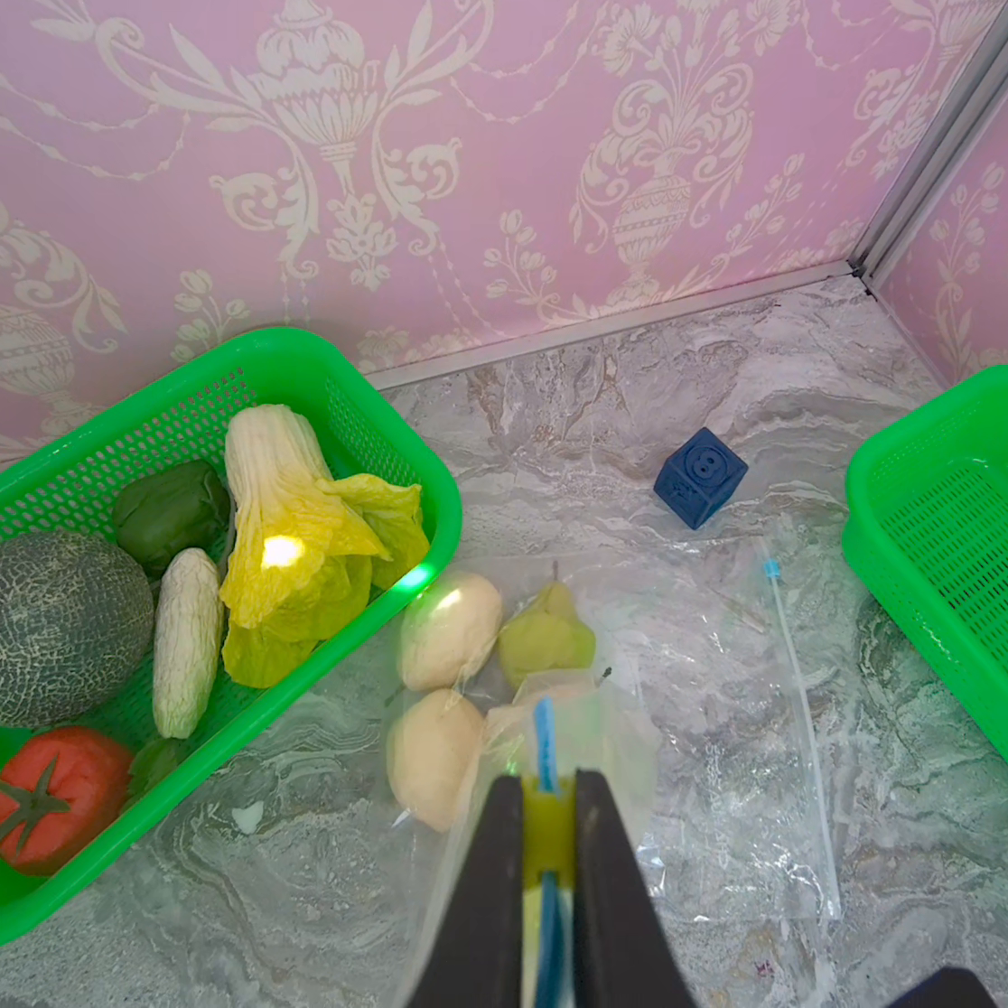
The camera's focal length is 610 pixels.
To pick up the blue cube located at [700, 476], how wide is it across, in mm?
Answer:
73 millimetres
Report the depth value at the blue cube located at [700, 476]. Answer in mm.
Answer:
526 millimetres
Which is at less depth: the yellow-green pear located at [546, 643] or the yellow slider located at [546, 822]?
Answer:
the yellow slider
